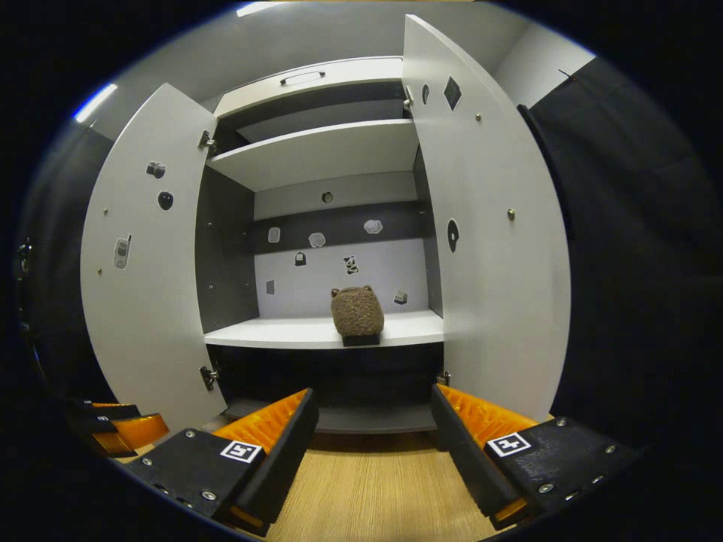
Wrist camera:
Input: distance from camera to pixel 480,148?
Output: 15.5 centimetres
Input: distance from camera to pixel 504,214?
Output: 14.4 centimetres
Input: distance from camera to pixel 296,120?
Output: 51.8 centimetres
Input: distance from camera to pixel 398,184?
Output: 63.8 centimetres
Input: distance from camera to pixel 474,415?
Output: 9.2 centimetres
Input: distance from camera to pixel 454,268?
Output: 28.2 centimetres
